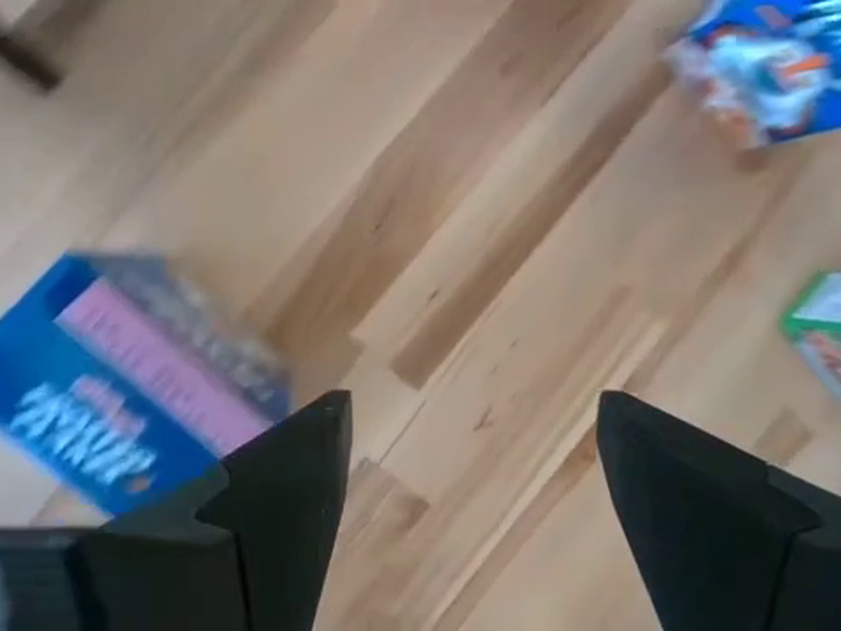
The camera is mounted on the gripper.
Would the blue cereal box at <799, 69> require a move to the left to line up with the stationary gripper? Return a boolean. -> true
Will moving the gripper forward by 7 centimetres undershoot the blue cereal box at <799, 69> at the fingertips? Return a boolean. -> true
